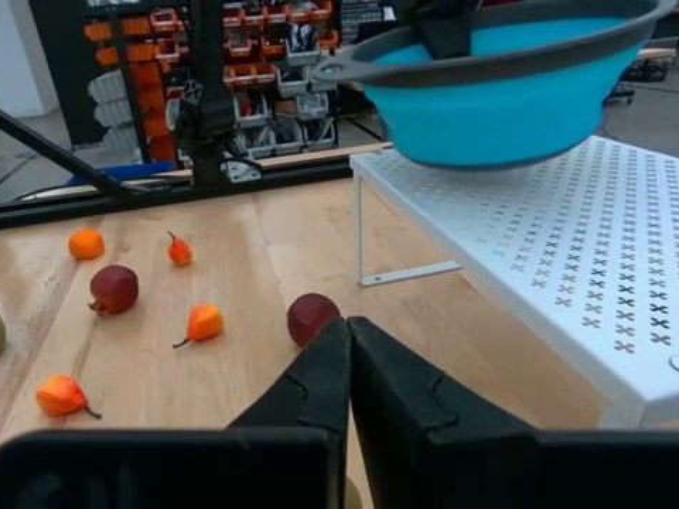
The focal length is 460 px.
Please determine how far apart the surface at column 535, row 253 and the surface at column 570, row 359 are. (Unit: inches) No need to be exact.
3 inches.

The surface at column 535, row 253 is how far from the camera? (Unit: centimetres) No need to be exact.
25 centimetres.

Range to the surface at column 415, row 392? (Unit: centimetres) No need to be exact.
7 centimetres.

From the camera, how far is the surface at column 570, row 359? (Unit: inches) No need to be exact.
8 inches.

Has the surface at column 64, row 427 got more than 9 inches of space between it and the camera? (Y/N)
Y.

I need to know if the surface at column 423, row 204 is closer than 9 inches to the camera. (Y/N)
N.

